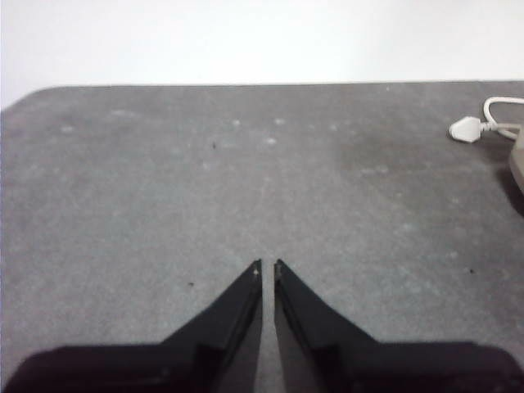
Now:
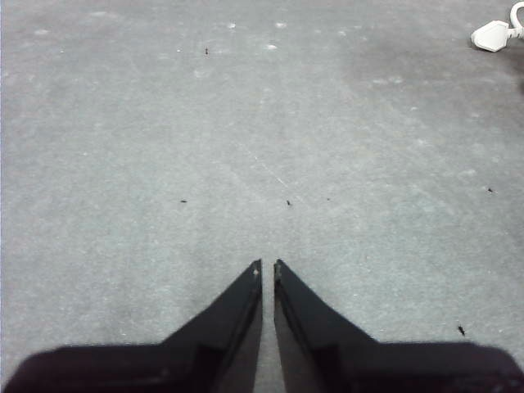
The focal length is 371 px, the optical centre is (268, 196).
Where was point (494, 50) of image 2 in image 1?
[470, 141]
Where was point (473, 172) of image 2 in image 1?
[456, 254]
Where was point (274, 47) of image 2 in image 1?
[274, 142]
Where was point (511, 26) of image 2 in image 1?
[484, 120]
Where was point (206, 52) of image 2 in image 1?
[214, 146]
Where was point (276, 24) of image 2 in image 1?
[275, 121]
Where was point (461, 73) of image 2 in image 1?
[441, 162]
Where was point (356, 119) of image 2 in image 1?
[347, 205]
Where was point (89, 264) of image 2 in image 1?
hidden
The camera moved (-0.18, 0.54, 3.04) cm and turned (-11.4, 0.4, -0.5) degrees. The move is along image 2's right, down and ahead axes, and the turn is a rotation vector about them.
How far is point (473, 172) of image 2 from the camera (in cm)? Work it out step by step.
Match in image 1: (456, 254)
Lens distortion: small
With the camera's turn undone = (456, 254) rotated by (11.4, -0.4, 0.5) degrees = (450, 181)
Disparity in x = 450 − 473 = -23 px
Pixels from centre = 450 − 268 = 182 px
Depth = (focal length × move right − pixels from centre × move ahead) / disparity = (371 × (-0.18) − 182 × 3.04) / (-23) = (-66.78 − 553.28) / (-23) = -620.06 / (-23) = 27.0 cm
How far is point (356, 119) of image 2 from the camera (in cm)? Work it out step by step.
Match in image 1: (347, 205)
Lens distortion: small
With the camera's turn undone = (347, 205) rotated by (11.4, -0.4, 0.5) degrees = (346, 131)
Disparity in y = 131 − 119 = 12 px
Pixels from centre = 131 − 196 = -65 px
Depth = (focal length × move down − pixels from centre × move ahead) / disparity = (371 × 0.54 − (-65) × 3.04) / 12 = (200.34 − (-197.6)) / 12 = 397.94 / 12 = 33.2 cm
